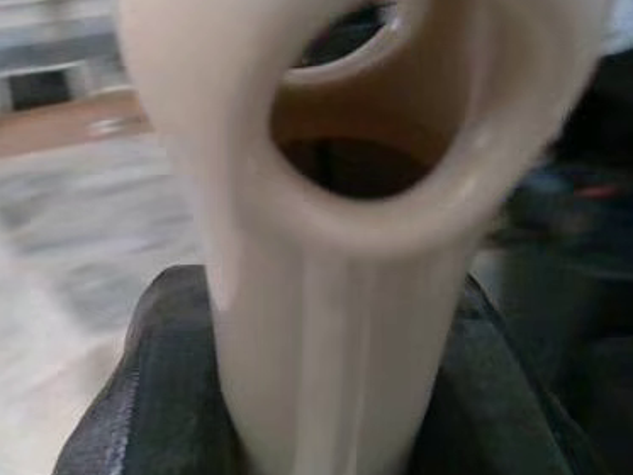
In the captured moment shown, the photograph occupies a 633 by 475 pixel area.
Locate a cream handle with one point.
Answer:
(360, 187)

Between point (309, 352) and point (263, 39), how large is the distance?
0.025 meters

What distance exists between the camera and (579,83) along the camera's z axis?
0.228ft

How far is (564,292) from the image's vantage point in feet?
3.101

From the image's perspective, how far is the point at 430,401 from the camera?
7.1cm

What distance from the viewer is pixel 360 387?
59 mm

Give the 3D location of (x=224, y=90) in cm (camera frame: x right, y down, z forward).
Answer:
(-0.8, -1.2, 5.6)

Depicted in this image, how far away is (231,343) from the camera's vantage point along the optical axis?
0.197 feet

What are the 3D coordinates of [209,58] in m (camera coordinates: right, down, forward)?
(-0.009, -0.014, 0.055)

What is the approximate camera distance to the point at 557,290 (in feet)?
3.112

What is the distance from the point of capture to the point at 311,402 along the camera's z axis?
6.1 centimetres

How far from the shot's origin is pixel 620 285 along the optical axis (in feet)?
2.973
